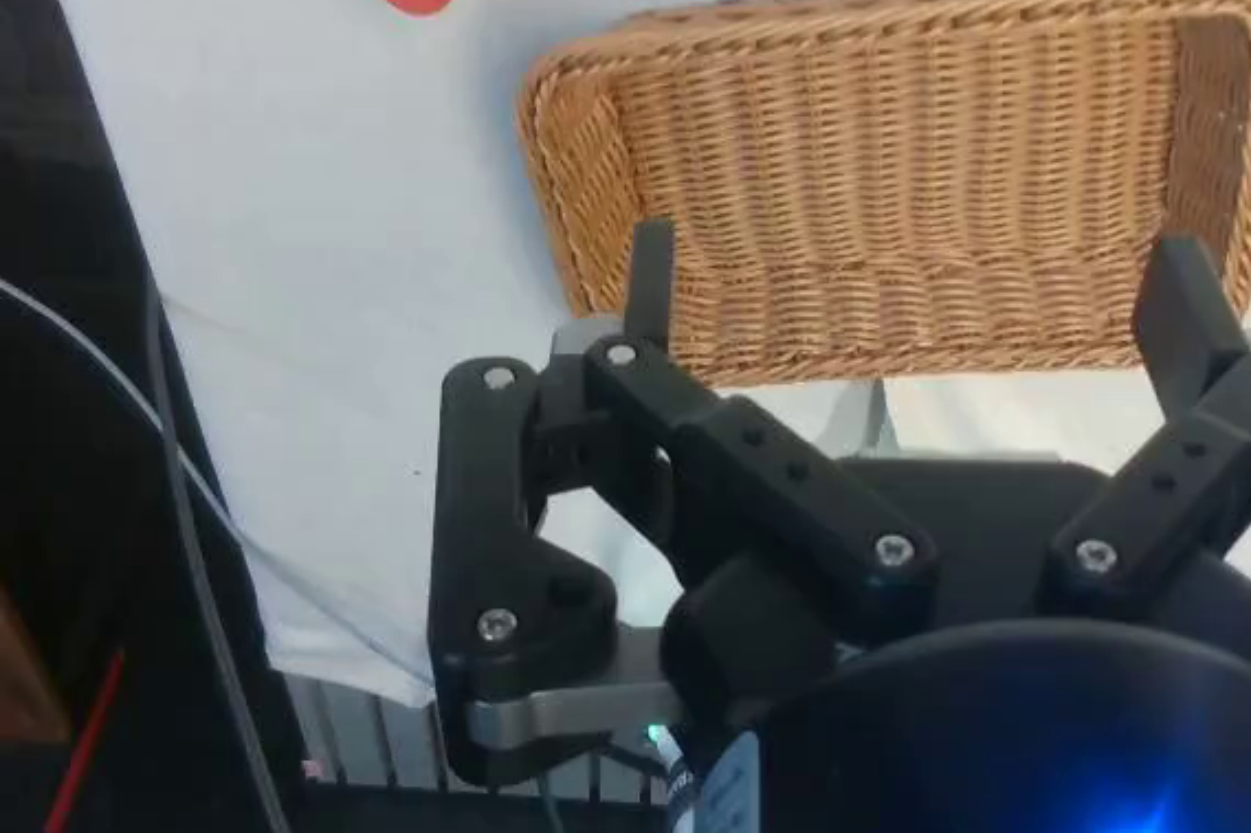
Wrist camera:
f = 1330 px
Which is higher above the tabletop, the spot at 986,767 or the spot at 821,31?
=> The spot at 986,767.
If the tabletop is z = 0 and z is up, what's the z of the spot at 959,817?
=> Roughly 465 mm.
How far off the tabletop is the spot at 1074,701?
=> Roughly 454 mm.
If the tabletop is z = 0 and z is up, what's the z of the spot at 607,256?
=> Roughly 43 mm.
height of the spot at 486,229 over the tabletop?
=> Roughly 0 mm.
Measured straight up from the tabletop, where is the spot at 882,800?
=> Roughly 463 mm.
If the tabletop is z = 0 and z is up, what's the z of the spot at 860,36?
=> Roughly 60 mm.
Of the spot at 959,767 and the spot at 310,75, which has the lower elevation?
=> The spot at 310,75.
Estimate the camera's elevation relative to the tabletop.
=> Roughly 517 mm.
